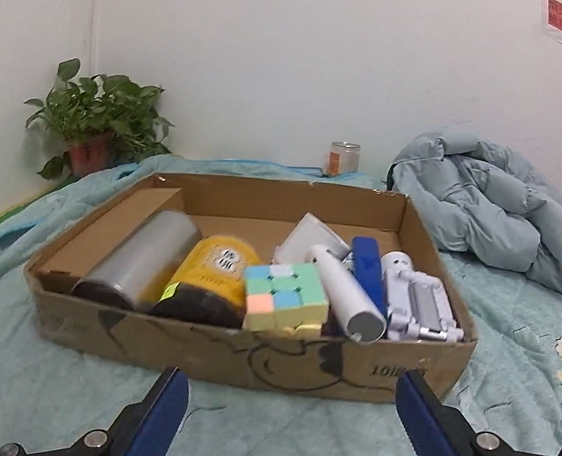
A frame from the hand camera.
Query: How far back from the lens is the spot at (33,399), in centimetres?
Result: 21 centimetres.
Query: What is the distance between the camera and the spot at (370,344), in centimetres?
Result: 21 centimetres.
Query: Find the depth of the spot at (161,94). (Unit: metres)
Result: 0.94 metres.
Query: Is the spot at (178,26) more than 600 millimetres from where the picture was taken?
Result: Yes.
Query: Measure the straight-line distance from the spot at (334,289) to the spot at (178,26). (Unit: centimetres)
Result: 97 centimetres.
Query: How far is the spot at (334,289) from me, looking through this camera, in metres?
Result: 0.23 metres.
